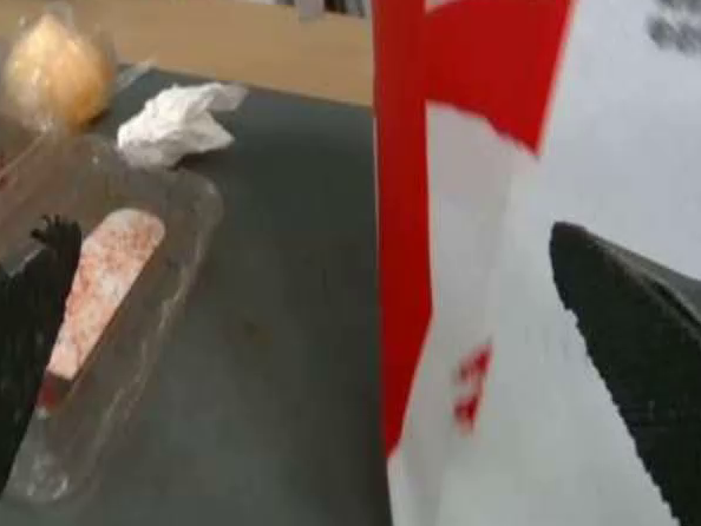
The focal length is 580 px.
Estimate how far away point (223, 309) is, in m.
0.311
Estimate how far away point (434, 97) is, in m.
0.168
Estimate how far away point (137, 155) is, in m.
0.398
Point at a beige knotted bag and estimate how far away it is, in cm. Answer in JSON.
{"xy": [52, 70], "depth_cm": 42.2}
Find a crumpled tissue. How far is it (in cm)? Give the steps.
Position in the image: (178, 124)
Edge pixels: (116, 146), (239, 102)
Size in the image = √((239 - 116)² + (146 - 102)²) = 131 px
Real size ≈ 9.9 cm
Depth = focal length × real size / size in the image = 580 × 9.9 / 131 = 43.8 cm
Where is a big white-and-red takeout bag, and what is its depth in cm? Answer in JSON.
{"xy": [626, 170], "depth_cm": 14.4}
